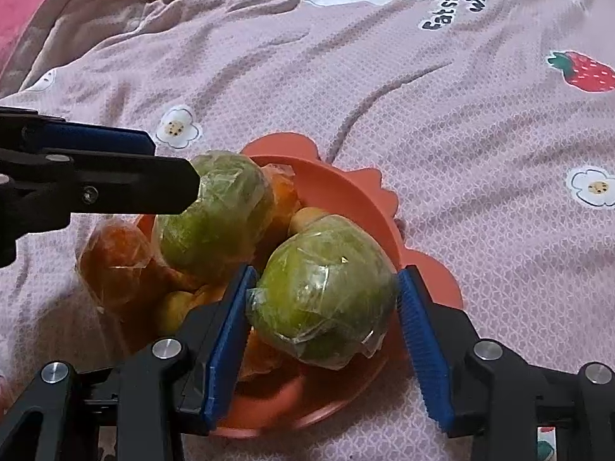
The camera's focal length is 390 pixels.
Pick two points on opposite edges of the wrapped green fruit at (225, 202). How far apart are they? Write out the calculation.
True span ~ 5.4 cm
Opposite edges: (181, 274), (251, 160)
Span in pixels = sqrt((251 - 181)**2 + (274 - 160)**2) = 134 px
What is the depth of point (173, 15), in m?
0.40
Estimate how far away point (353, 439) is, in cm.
11.9
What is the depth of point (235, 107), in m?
0.26
